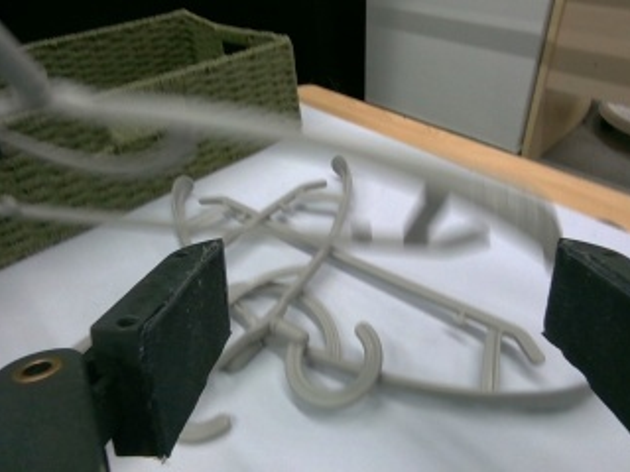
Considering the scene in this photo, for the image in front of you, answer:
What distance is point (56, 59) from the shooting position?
58.8 centimetres

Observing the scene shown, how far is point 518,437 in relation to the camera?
0.241 meters

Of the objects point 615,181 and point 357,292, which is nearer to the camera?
point 357,292

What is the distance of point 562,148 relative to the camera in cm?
162.0

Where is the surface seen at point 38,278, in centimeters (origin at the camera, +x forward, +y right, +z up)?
(39.8, -24.4, -3.8)

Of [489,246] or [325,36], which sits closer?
[489,246]

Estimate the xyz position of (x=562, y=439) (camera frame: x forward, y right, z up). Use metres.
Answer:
(0.237, 0.144, -0.119)

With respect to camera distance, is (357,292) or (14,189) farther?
(14,189)

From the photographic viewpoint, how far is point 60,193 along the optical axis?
0.413 metres

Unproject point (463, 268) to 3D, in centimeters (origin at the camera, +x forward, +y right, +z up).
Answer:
(35.3, 12.6, -2.7)

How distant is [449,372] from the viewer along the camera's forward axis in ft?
0.917

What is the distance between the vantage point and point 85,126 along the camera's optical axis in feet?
1.331

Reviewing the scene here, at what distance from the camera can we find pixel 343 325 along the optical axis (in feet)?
1.052

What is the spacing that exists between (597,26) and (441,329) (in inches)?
51.29

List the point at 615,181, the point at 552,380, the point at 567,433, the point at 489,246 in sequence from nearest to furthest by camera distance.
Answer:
1. the point at 567,433
2. the point at 552,380
3. the point at 489,246
4. the point at 615,181

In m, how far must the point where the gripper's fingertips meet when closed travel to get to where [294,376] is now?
0.185

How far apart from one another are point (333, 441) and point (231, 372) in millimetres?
87

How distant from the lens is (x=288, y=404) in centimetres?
27.6

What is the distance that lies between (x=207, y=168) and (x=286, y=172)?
0.090 metres

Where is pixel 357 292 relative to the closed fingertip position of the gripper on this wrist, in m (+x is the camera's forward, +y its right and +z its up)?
(0.233, 0.017, -0.039)

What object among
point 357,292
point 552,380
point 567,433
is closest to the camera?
point 567,433

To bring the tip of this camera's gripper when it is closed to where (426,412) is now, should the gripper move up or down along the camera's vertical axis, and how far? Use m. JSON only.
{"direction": "down", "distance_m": 0.103}

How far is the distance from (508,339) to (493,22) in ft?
4.480

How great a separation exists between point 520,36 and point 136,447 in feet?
5.079

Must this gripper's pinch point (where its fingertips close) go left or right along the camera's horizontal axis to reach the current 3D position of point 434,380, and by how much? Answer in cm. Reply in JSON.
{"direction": "right", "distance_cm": 6.1}

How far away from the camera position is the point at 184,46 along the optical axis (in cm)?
68.2
